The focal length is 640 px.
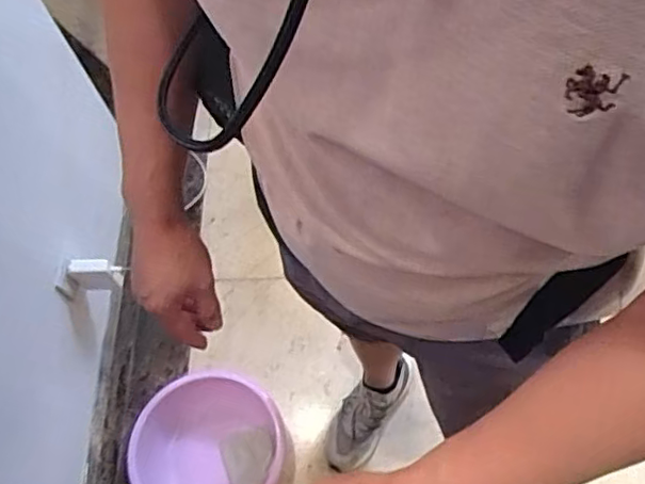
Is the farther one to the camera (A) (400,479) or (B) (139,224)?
(B) (139,224)

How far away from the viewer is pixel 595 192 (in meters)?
0.273

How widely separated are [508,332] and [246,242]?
3.272ft

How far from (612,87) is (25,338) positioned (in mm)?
1141

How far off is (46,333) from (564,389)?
1.036m

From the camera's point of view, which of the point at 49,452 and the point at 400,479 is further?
the point at 49,452

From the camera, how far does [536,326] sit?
53.1 cm

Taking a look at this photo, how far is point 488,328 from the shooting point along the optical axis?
0.584m

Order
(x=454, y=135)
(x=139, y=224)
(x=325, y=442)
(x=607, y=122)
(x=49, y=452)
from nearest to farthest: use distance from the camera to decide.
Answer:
(x=607, y=122), (x=454, y=135), (x=139, y=224), (x=49, y=452), (x=325, y=442)

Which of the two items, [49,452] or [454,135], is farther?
[49,452]

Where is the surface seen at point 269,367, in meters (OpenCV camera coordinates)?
(-0.113, 0.275, 1.415)

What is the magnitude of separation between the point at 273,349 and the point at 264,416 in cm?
15.0

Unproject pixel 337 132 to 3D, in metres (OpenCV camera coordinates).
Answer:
(0.008, -0.054, 0.323)

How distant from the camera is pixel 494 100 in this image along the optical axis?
25.1cm

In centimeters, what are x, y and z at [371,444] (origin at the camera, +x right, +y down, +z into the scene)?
(10.3, 41.4, 130.2)

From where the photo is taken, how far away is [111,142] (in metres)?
1.375

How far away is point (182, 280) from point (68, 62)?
2.798ft

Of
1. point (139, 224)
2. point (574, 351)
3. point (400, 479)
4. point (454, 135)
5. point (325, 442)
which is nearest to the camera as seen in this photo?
point (454, 135)

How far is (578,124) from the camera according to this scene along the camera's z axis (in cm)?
23.8

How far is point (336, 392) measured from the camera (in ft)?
4.541

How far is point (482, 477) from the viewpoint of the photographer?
0.418 m

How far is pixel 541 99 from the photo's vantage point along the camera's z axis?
237 mm

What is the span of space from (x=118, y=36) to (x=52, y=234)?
84.6 centimetres
